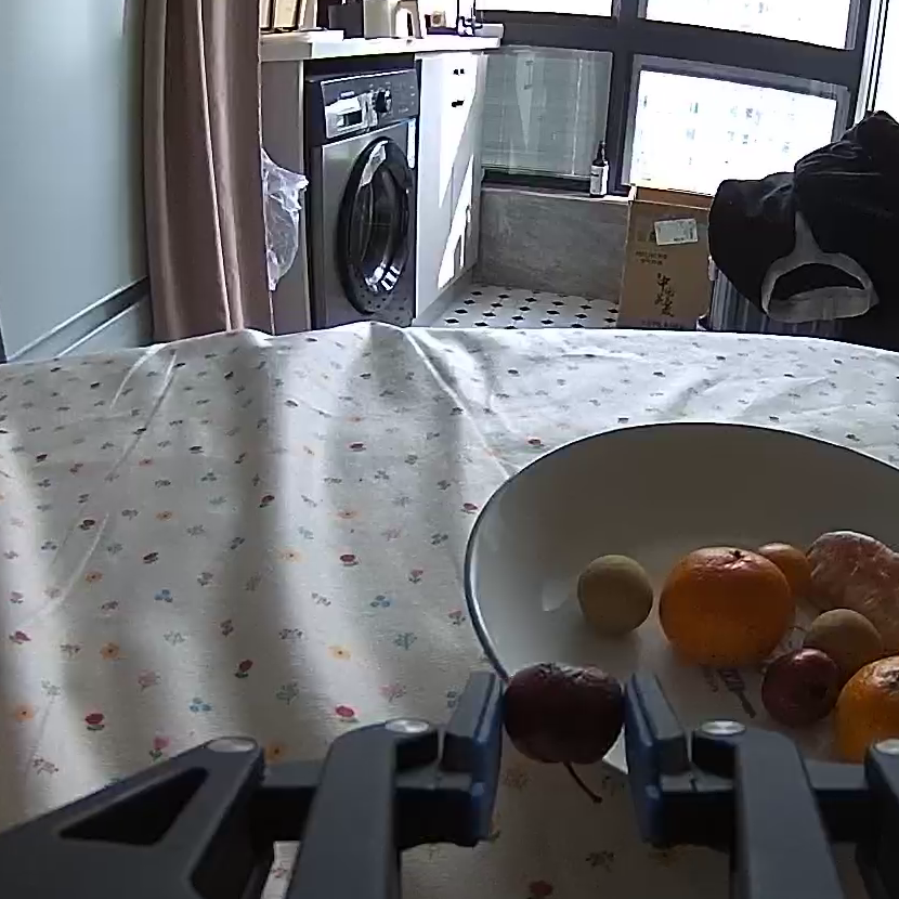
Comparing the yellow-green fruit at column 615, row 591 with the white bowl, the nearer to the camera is the yellow-green fruit.
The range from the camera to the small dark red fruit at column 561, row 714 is 0.13 meters.
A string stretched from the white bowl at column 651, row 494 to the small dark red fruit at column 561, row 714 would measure 0.20 meters.
